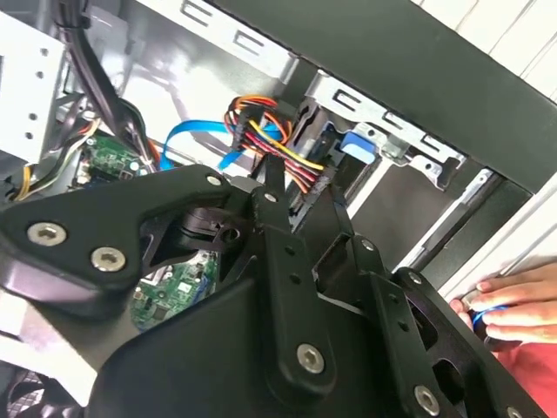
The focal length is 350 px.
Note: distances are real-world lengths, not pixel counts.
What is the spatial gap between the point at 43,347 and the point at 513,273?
494 mm

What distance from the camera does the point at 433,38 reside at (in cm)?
13.4

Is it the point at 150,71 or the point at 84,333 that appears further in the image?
the point at 150,71

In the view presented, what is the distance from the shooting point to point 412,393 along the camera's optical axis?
0.224 feet

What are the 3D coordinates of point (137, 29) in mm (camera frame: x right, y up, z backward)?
(-117, 148, -286)

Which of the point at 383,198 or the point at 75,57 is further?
the point at 383,198

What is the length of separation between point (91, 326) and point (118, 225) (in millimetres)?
22

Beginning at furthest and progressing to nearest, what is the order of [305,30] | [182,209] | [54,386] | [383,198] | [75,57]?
[54,386]
[383,198]
[75,57]
[305,30]
[182,209]

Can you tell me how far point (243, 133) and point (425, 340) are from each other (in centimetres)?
12.5

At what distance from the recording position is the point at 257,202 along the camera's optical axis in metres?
0.114

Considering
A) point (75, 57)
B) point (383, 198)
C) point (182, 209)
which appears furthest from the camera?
point (383, 198)

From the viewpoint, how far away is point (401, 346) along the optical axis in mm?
79

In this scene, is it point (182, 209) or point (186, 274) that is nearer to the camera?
point (182, 209)

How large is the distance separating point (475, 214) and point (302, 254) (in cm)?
12.2

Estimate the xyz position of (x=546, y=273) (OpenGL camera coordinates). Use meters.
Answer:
(0.317, -0.080, -0.401)

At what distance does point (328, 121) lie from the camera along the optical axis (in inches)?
7.01

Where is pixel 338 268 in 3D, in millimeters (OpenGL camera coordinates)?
(21, -21, -119)

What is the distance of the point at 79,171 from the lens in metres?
0.323

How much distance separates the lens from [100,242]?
0.234 ft

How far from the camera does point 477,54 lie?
137mm

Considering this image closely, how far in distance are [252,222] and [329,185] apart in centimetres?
6.1

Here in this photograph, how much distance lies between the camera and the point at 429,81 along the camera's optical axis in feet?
0.465

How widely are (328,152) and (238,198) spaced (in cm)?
7.8
